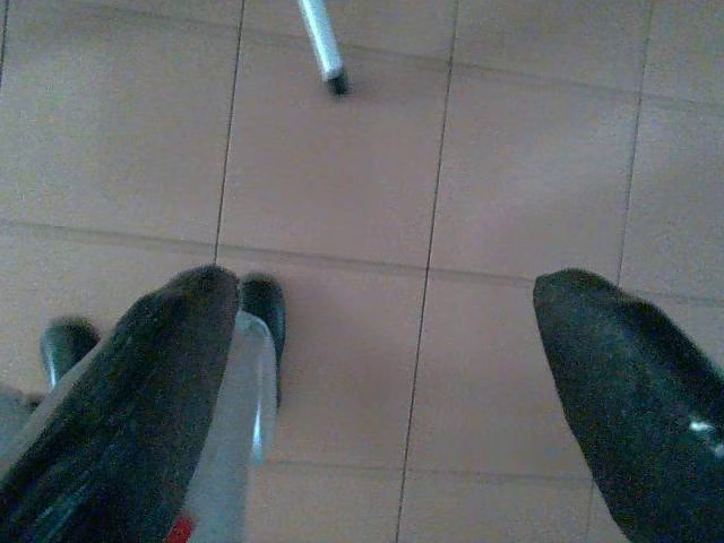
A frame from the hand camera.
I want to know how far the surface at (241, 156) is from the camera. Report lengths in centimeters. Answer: Roughly 63 cm from the viewpoint.
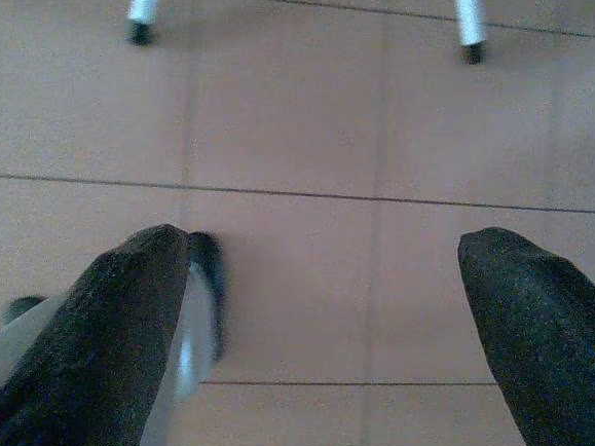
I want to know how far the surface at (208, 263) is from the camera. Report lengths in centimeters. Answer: Roughly 63 cm from the viewpoint.
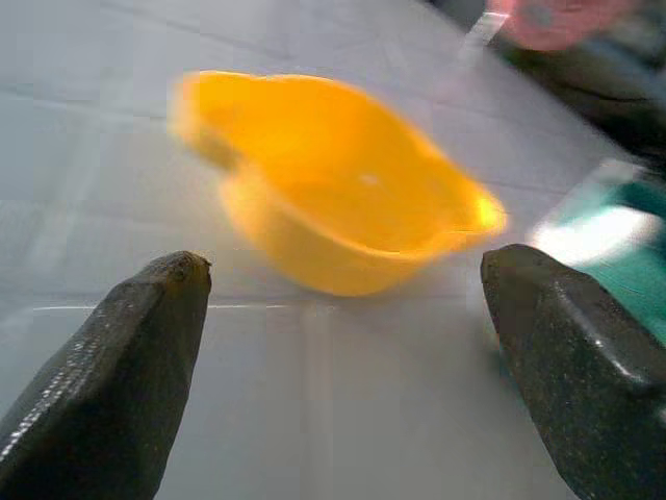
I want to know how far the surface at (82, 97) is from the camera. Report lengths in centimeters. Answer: Roughly 22 cm from the viewpoint.
